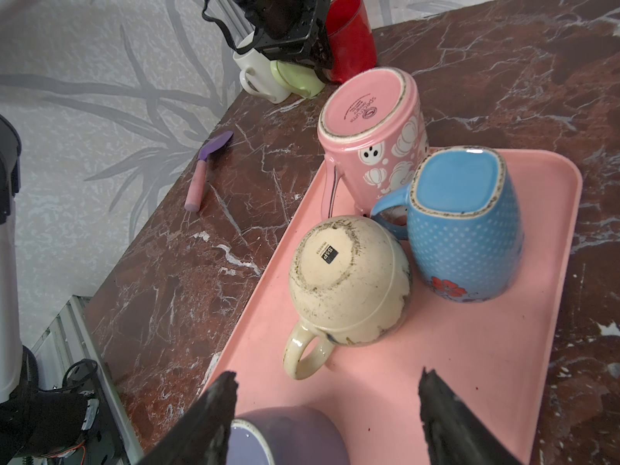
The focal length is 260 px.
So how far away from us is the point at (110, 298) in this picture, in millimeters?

Around 517 mm.

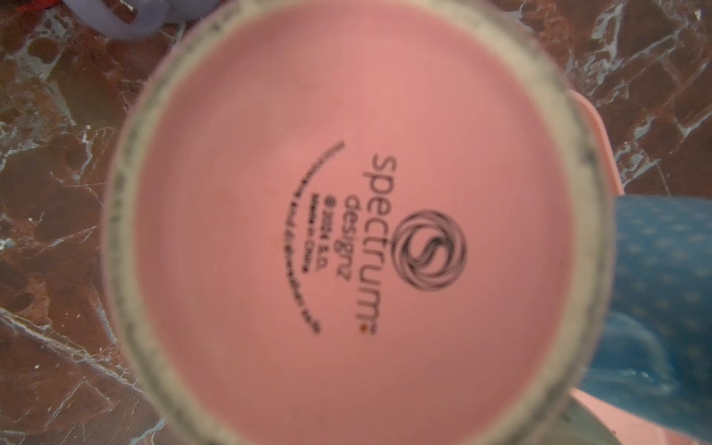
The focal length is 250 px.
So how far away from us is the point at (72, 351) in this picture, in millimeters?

Around 154 mm.

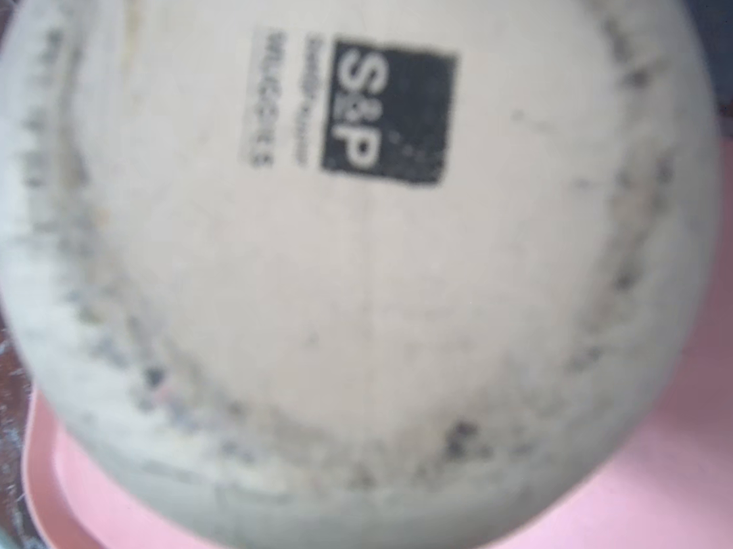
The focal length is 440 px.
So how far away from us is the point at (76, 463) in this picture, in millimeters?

Around 214 mm.

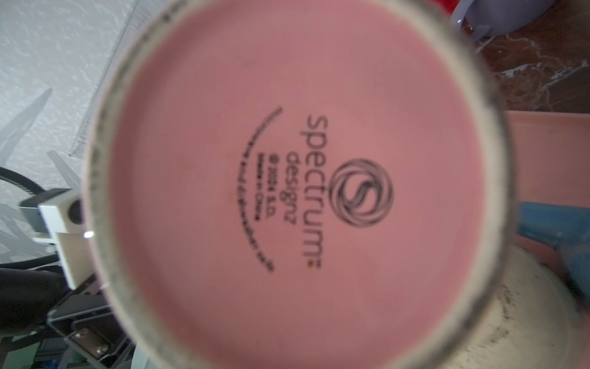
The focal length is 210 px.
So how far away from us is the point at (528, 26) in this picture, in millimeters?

Around 234 mm.

